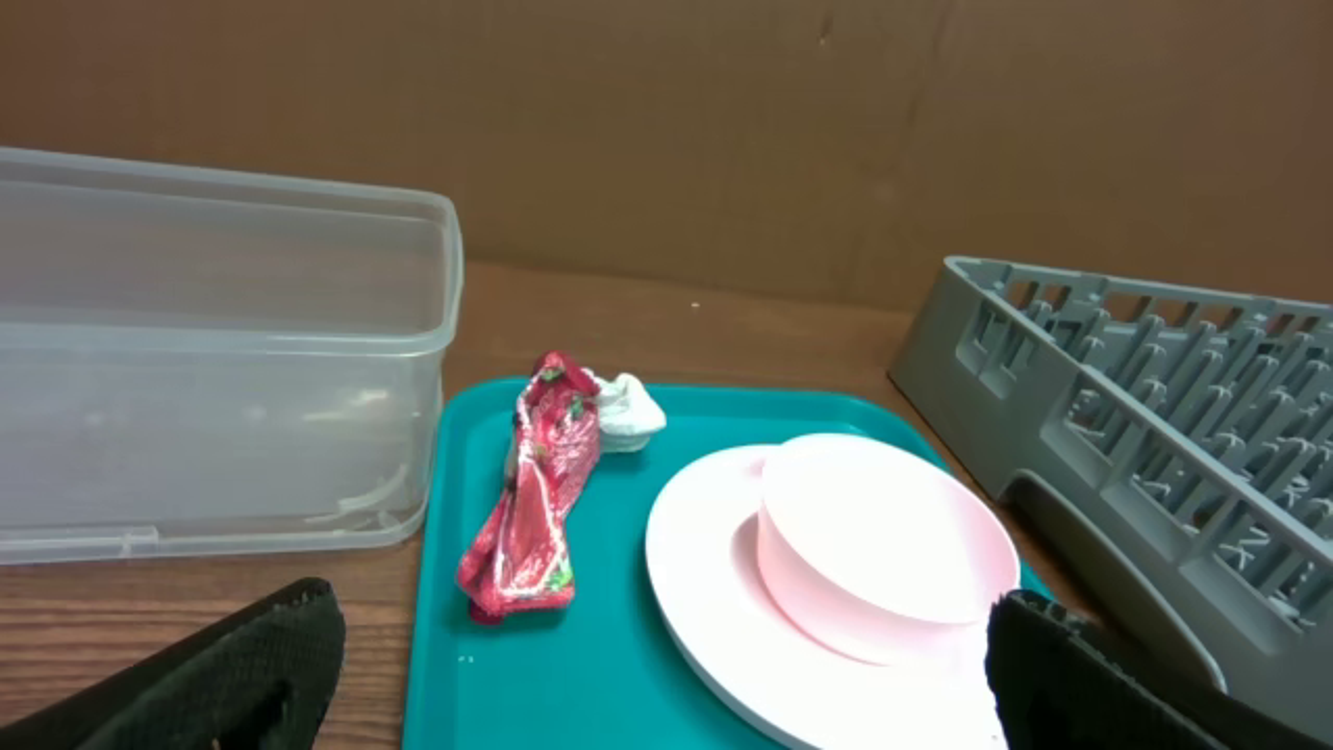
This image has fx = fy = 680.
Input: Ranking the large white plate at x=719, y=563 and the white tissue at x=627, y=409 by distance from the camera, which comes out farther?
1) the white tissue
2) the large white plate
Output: 1) the white tissue
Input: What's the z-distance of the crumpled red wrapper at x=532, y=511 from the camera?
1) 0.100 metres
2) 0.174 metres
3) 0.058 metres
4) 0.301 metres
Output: 4) 0.301 metres
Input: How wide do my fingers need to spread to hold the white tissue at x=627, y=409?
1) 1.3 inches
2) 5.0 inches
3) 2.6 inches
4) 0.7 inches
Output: 1) 1.3 inches
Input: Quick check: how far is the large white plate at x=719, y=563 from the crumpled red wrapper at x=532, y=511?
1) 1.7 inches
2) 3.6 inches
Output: 2) 3.6 inches
